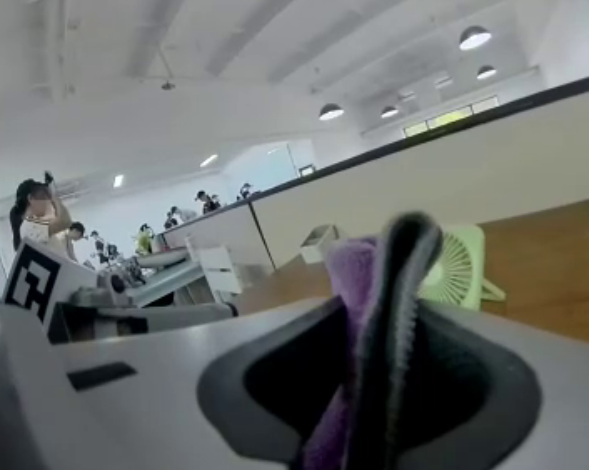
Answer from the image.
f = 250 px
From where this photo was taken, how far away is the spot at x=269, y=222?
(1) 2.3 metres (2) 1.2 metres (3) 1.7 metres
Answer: (2)
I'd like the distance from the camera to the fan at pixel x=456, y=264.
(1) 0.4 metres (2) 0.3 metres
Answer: (2)
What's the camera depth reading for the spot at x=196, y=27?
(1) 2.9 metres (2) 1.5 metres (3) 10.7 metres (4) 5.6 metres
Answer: (1)
